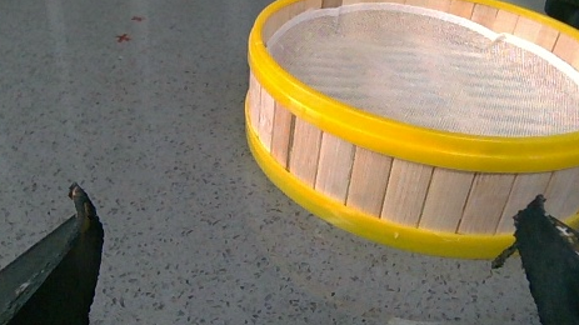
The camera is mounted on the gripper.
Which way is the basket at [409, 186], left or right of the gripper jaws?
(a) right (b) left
(a)
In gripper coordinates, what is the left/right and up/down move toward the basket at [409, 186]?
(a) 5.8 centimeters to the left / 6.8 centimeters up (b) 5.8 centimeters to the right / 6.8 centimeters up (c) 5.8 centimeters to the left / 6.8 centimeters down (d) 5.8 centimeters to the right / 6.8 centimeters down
(d)
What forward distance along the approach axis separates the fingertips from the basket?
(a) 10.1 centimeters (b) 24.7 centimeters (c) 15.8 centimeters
(a)
